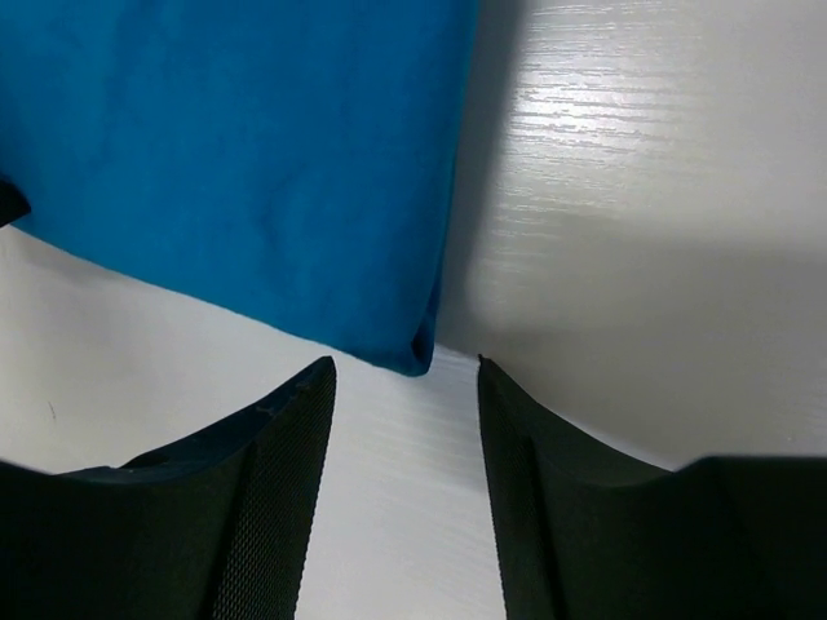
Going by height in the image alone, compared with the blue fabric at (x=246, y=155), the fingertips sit lower.
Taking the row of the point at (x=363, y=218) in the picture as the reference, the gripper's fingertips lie below it.
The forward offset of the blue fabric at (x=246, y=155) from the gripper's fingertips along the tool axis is 2 in.
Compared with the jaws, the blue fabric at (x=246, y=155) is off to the left.
